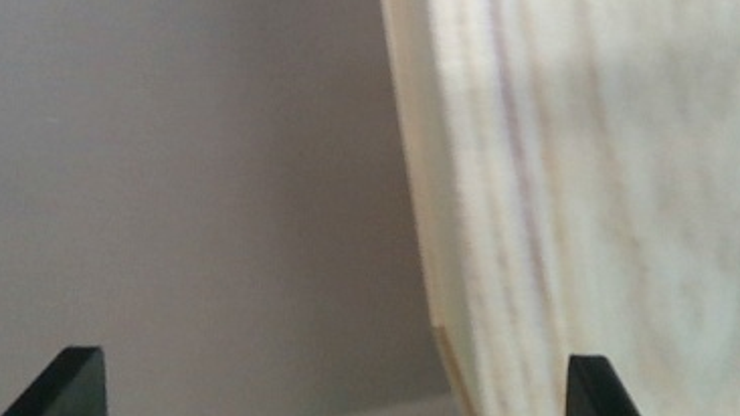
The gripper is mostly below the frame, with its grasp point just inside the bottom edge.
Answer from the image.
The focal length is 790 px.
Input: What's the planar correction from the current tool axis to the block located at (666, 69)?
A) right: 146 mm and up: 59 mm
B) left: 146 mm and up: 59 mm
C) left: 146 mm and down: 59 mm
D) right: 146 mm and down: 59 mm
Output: A) right: 146 mm and up: 59 mm
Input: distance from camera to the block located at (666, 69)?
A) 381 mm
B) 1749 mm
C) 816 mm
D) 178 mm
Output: A) 381 mm
